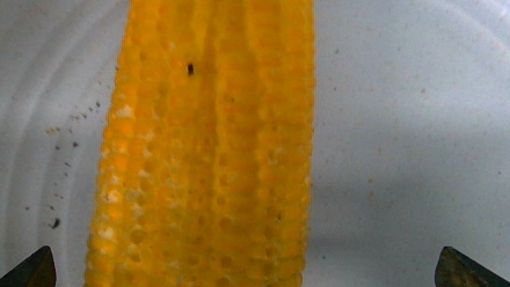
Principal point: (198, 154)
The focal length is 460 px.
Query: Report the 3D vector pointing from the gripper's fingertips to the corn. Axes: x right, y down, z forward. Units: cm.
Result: (-0.8, -0.6, -1.6)
